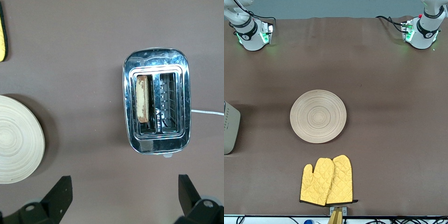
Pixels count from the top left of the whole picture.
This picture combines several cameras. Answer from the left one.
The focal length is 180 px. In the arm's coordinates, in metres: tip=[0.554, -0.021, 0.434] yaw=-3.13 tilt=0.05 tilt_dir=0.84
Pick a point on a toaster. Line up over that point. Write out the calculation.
Toaster: at (156, 112)
Spot straight below the gripper: (135, 120)
Offset right in the picture ≈ 0.047 m
Offset up in the picture ≈ 0.020 m
Picture right, in the arm's axes = (cos(yaw), sin(yaw)) = (cos(-3.13), sin(-3.13)) = (-1.000, -0.012)
Picture up, in the arm's axes = (-sin(yaw), cos(yaw)) = (0.012, -1.000)
Move = offset right × picture right + offset up × picture up = 0.047 × (-1.000, -0.012) + 0.020 × (0.012, -1.000) = (-0.047, -0.021) m
Goal = tip + move = (0.554, -0.021) + (-0.047, -0.021) = (0.507, -0.042) m
Length of the move = √((-0.047)² + (-0.021)²) = 0.051 m
Already lined up (within 0.02 m)? 0.051 ≥ 0.02, so no
